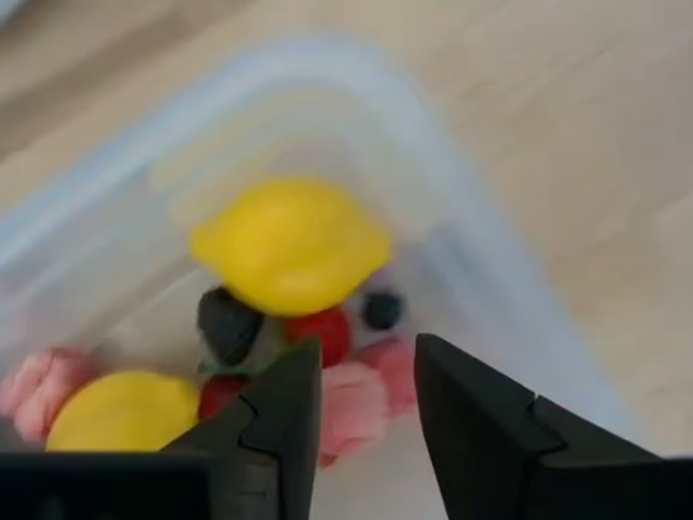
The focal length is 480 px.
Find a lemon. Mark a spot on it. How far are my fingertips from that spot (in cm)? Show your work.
Where the fingertips would meet: at (357, 356), depth ~ 11.0 cm
Lemon: at (290, 244), depth ~ 14.2 cm
Ahead = object depth - fingertip depth = 14.2 - 11.0 = 3.2 cm
Right of the fingertips ~ -1.7 cm
Down from the fingertips ~ -2.7 cm
Straight-line distance = sqrt(ahead**2 + right**2 + down**2) = sqrt(3.2**2 + (-1.7)**2 + (-2.7)**2) = 4.5 cm
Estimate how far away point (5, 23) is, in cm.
17.0
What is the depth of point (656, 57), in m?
0.178
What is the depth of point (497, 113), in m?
0.178
